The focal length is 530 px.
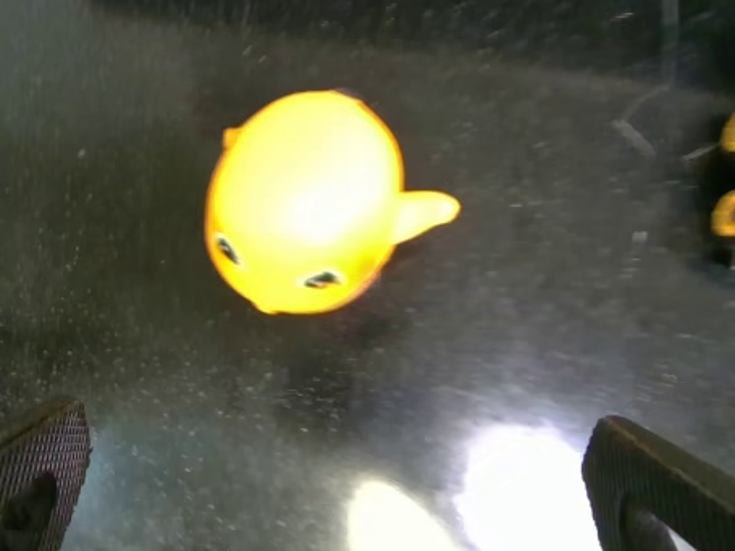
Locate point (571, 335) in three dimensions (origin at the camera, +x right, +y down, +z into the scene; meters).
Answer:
(0.101, 0.030, 0.274)

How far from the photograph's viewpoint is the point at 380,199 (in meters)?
0.154

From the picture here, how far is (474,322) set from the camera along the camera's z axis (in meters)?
0.274

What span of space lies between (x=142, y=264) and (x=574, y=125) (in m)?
0.240

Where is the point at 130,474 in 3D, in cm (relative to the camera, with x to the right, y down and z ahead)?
(-12.3, 10.3, 25.9)

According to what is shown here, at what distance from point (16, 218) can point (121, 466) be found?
0.491ft

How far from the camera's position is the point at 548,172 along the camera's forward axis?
11.16 inches

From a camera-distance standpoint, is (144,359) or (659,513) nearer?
(659,513)

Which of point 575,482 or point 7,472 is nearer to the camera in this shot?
point 7,472

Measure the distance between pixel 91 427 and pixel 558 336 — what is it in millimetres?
246

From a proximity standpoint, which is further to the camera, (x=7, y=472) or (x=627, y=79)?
(x=627, y=79)

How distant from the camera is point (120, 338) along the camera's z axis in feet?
0.878

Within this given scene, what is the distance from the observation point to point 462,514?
0.859 ft

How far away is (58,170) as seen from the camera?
10.95 inches

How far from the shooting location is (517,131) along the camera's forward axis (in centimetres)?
28.6

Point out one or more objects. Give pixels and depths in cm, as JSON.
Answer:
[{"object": "round orange plastic animal toy", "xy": [309, 204], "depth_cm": 14.1}]

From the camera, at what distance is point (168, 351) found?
26.8cm

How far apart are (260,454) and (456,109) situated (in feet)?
0.684
